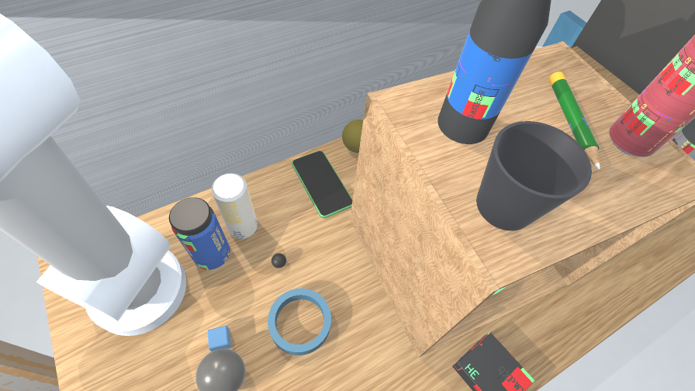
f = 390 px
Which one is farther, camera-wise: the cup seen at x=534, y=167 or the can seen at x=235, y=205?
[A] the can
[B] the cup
A
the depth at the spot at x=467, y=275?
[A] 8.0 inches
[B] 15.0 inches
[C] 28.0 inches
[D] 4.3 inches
B
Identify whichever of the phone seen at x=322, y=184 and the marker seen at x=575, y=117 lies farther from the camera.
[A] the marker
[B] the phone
B
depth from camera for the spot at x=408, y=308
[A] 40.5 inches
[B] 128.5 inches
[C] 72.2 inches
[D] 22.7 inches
D
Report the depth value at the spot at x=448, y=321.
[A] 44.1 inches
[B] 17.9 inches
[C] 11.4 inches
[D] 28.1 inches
B
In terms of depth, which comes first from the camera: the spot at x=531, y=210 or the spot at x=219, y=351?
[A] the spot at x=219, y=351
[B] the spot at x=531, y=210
B
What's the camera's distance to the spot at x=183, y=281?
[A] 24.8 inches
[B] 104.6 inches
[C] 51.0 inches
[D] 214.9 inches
A
